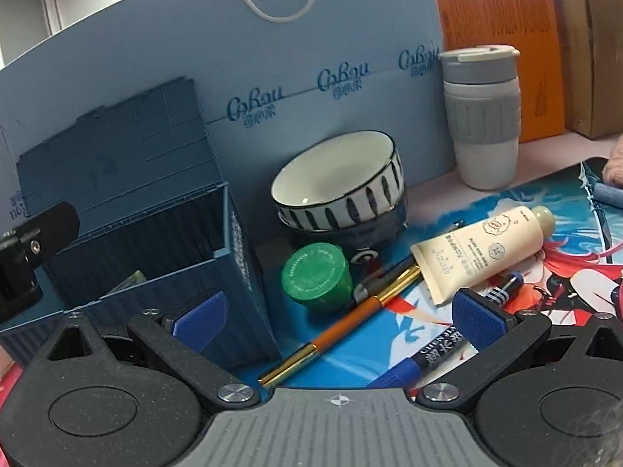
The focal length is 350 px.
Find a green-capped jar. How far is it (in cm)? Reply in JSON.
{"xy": [317, 275], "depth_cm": 23.4}
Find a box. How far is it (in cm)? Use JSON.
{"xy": [238, 270], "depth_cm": 18.4}
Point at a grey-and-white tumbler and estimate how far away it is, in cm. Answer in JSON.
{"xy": [483, 112], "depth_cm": 30.2}
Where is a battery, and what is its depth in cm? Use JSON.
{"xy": [507, 285], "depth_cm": 21.4}
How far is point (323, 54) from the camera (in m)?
0.298
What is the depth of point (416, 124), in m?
0.358
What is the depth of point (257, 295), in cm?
22.2
